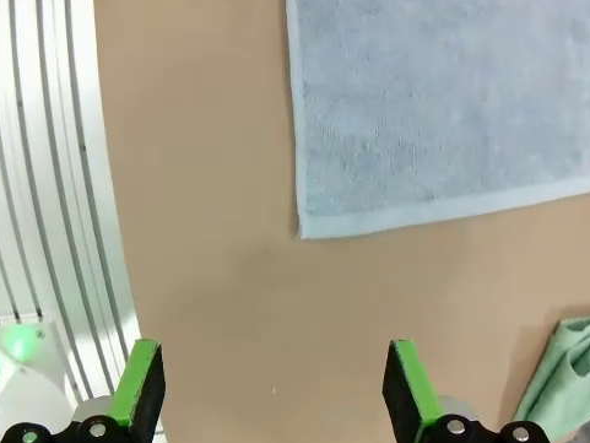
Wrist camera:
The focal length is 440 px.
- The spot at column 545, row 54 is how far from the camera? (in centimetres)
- About 33.3 centimetres
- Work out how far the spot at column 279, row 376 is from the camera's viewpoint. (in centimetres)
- About 36.3 centimetres
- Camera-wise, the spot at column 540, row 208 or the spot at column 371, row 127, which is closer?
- The spot at column 371, row 127
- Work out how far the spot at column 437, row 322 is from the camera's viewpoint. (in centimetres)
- About 38.8 centimetres
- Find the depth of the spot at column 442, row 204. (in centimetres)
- About 35.0 centimetres
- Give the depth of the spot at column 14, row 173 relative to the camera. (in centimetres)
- About 38.2 centimetres
